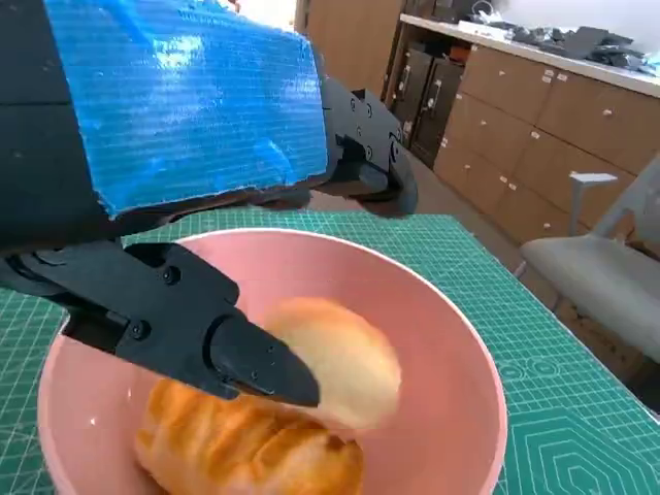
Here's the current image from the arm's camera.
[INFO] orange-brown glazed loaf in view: yes
